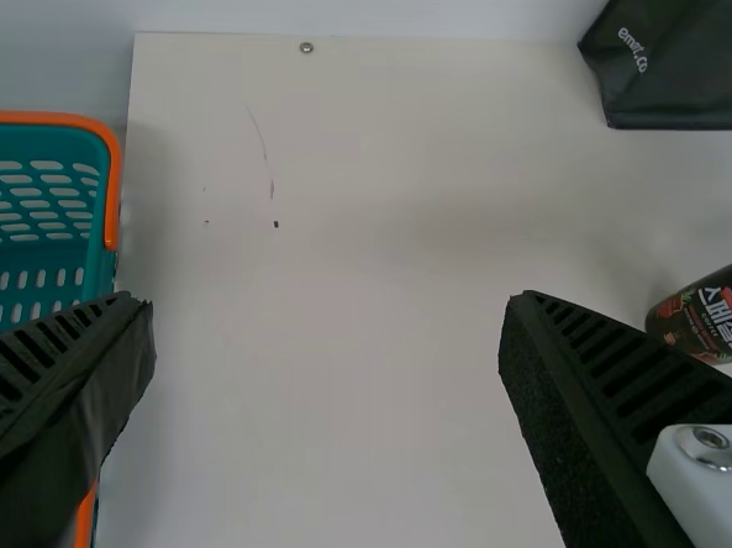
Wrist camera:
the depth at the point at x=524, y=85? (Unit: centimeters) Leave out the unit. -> 51.7
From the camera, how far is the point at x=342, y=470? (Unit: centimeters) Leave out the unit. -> 34.8
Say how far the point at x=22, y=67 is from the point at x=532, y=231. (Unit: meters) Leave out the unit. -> 0.542
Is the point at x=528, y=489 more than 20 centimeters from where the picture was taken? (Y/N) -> Y
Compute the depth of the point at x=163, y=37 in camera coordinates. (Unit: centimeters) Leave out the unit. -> 47.2
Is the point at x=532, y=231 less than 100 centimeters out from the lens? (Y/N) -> Y
